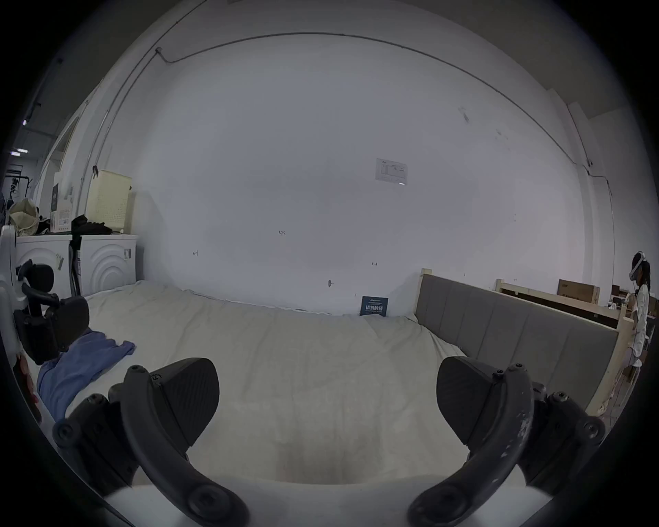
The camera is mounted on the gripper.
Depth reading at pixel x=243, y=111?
Its depth is about 3.6 feet.
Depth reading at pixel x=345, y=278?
Its depth is about 4.0 feet.
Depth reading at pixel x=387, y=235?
Its depth is about 4.0 feet.
